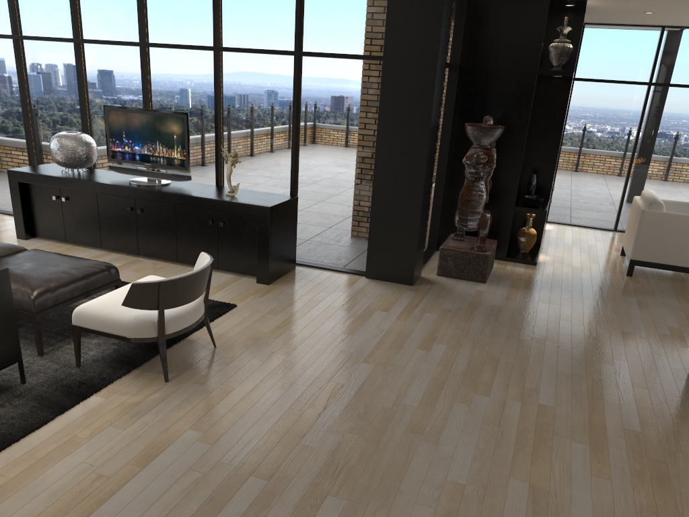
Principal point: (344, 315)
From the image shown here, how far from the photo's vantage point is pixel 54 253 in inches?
178

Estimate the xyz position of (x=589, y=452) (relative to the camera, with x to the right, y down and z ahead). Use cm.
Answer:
(137, 77, 332)

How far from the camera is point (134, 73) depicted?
20.3 feet

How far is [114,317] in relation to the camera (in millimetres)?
3627

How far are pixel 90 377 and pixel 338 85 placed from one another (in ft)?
11.4

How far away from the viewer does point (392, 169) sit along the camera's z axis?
5504 millimetres

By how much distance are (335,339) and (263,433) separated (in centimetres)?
138

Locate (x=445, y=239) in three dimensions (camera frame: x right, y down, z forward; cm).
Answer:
(120, -89, 702)

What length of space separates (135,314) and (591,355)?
3.32 m

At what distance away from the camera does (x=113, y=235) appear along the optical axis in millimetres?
6105

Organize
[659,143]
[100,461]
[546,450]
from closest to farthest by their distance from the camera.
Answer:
[100,461] < [546,450] < [659,143]

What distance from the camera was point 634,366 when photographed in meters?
4.42

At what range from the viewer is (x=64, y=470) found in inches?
113

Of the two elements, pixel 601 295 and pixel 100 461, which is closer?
pixel 100 461

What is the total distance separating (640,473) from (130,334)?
3.01m

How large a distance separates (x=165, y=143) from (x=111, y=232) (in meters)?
1.09

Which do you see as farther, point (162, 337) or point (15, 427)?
point (162, 337)

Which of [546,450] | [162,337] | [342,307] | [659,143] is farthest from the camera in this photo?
[659,143]

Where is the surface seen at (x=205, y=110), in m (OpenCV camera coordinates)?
(-1.42, -2.09, 6.06)

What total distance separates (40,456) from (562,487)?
2.63 metres

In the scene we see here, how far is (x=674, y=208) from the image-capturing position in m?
7.05

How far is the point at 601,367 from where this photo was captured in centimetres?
437

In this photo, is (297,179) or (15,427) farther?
(297,179)
